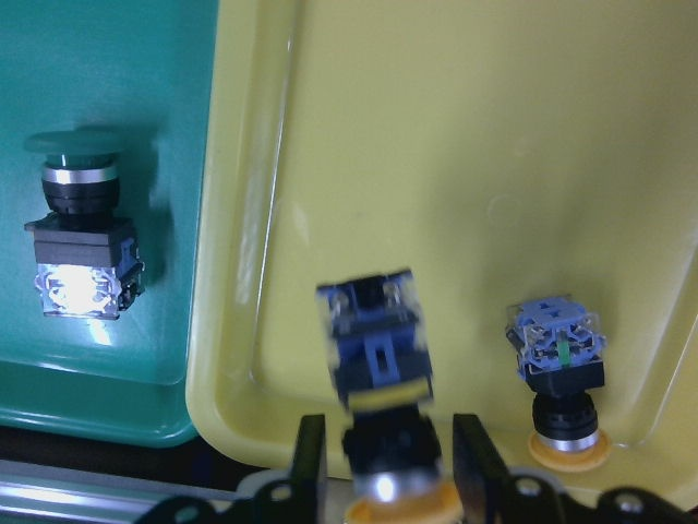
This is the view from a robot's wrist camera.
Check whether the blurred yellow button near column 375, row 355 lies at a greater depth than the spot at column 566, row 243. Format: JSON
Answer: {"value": false}
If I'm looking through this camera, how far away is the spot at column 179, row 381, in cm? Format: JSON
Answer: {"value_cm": 26.2}
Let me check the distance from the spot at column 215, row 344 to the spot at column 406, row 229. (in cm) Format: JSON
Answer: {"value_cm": 10.2}
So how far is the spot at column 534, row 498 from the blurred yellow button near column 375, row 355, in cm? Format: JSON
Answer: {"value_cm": 6.4}
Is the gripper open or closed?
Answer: The gripper is partly open, with its fingers apart on either side of an object.
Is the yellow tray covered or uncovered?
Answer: Uncovered
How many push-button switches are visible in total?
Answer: Three
